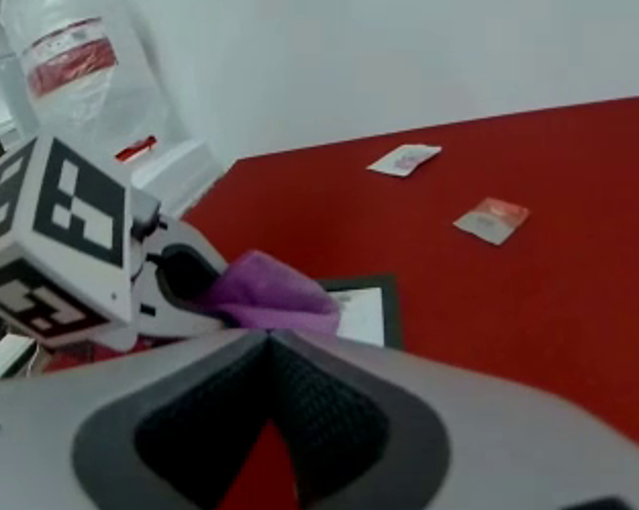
- Find the distance between the surface at (25, 329) and the camera. Use centimetres.
- That's 11.6 centimetres.
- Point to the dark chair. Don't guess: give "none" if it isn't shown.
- none
- Give a pixel on the cloth, and its distance along the optical axis in centimetres. Don't guess: give "none" if it isn't shown.
- (268, 290), 23.1 centimetres
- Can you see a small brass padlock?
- no
- What's the range from the camera to the surface at (407, 127)? Use centimetres.
- That's 60.6 centimetres.
